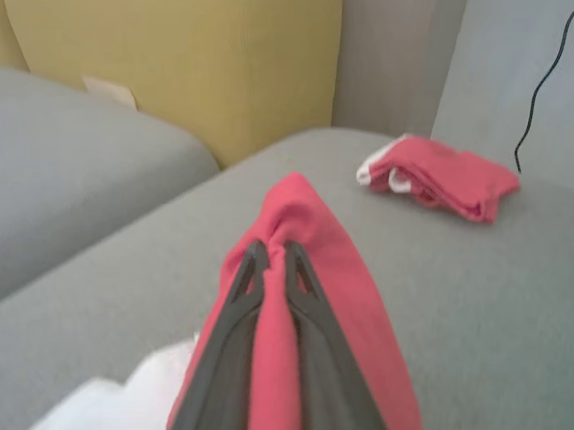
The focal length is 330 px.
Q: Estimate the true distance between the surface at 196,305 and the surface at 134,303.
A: 50 mm
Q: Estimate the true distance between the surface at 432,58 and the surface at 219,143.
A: 506 mm
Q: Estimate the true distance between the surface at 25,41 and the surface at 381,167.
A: 1342 mm
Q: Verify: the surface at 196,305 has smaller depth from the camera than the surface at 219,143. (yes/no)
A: Yes
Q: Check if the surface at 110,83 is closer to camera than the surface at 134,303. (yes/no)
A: No
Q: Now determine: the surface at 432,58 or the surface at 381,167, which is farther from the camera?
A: The surface at 432,58
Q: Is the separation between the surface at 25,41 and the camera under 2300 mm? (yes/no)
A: Yes
